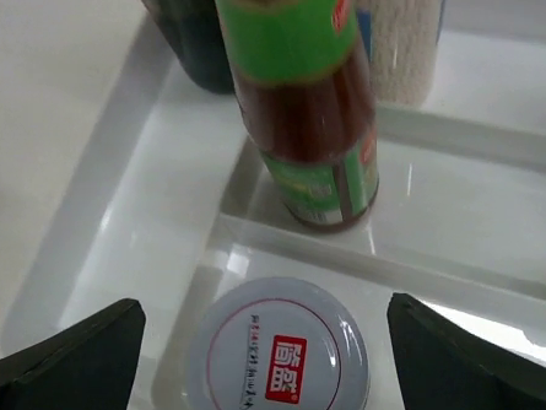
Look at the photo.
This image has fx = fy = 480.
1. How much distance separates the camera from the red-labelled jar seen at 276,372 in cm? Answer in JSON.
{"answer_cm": 14.5}
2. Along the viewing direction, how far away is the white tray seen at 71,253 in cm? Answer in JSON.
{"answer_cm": 28.2}
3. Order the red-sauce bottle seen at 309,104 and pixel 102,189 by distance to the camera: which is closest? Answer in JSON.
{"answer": "red-sauce bottle seen at 309,104"}
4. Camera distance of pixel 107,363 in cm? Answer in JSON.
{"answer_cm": 11.7}
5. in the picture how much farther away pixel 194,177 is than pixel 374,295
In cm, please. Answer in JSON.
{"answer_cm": 5.1}
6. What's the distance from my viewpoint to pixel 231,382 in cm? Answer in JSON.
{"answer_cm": 14.8}
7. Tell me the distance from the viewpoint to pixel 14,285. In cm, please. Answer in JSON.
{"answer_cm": 29.9}
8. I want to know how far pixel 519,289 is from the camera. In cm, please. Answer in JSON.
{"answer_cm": 23.0}
